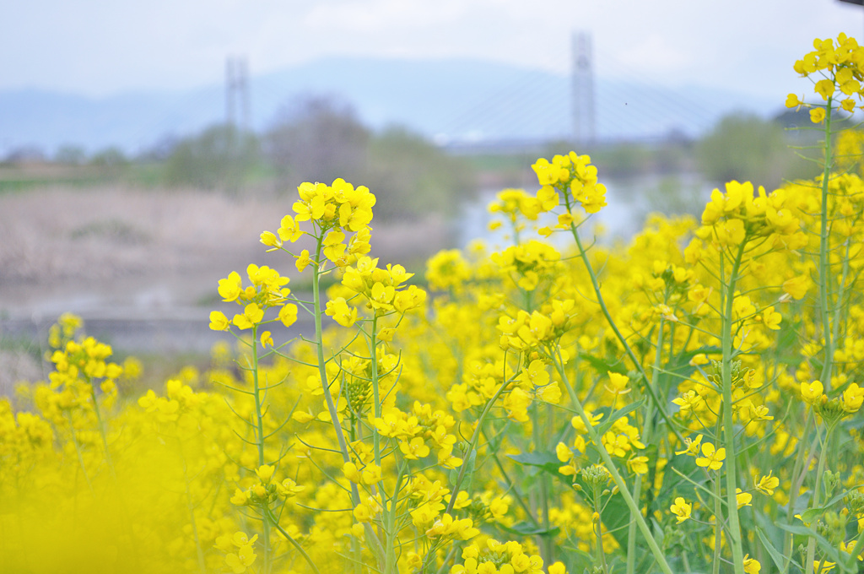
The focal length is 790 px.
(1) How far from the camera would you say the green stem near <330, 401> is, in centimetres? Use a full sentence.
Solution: The image puts the green stem near <330, 401> at a depth of 50.9 centimetres.
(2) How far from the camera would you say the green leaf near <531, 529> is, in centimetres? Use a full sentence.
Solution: The image puts the green leaf near <531, 529> at a depth of 60.2 centimetres.
